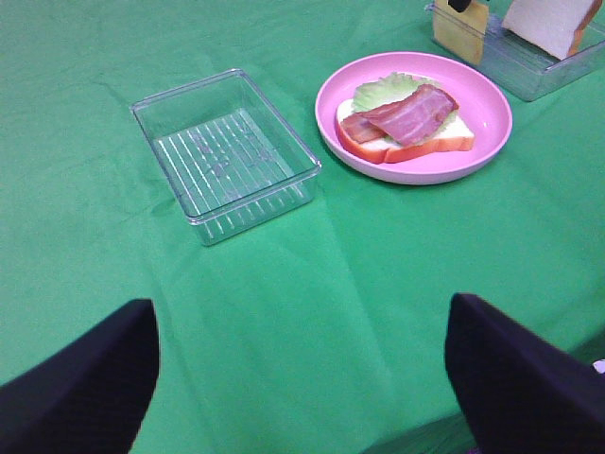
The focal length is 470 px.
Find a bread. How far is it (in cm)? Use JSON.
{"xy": [553, 24], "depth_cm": 59.4}
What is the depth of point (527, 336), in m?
0.095
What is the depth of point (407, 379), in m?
0.352
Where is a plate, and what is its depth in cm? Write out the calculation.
Position in the image: (486, 113)
Endpoints: (316, 117), (511, 117)
Size in the image = 511 - 316 = 195 px
True size ~ 20.8 cm
Distance = focal length * true size / size in the image = 470 * 20.8 / 195 = 50.1 cm
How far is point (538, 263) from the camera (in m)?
0.415
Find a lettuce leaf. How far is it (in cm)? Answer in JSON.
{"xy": [391, 89], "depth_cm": 54.0}
